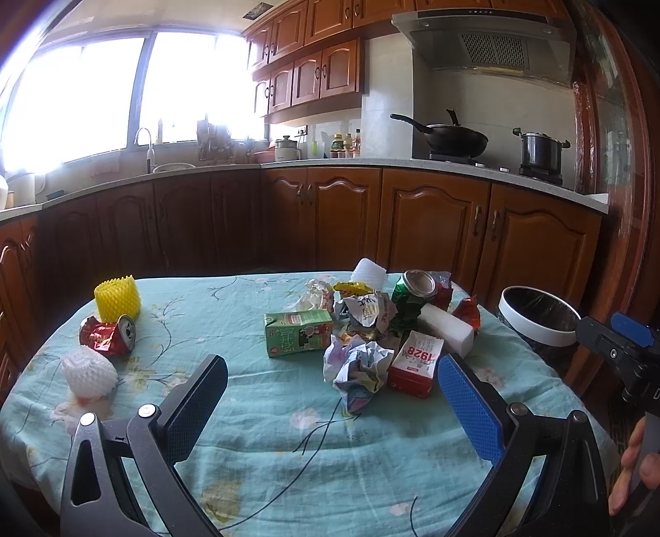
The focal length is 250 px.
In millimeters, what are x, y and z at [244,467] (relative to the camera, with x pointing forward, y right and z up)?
(165, -77, -157)

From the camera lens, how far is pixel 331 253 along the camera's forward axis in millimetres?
1320

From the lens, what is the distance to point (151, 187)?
3.376 ft

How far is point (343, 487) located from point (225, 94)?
8.187 ft

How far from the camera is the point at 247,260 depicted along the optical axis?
1.645 meters

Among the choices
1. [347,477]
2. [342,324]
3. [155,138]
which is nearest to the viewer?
[347,477]

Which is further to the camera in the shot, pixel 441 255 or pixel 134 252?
pixel 134 252

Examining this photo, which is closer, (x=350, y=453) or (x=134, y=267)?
(x=350, y=453)

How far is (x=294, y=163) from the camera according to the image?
130.0 cm

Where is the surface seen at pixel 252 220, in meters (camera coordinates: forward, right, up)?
(1.582, -0.547, 0.416)

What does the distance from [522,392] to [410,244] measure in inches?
33.55

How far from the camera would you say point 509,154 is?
1.025m

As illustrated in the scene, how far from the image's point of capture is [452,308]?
429 millimetres

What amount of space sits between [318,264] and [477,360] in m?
1.168

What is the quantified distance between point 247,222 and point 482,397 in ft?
5.506

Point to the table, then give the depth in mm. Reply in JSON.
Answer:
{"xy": [288, 454], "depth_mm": 183}

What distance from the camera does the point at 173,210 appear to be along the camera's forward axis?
1.176 metres

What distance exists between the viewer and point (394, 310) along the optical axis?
34.2 centimetres
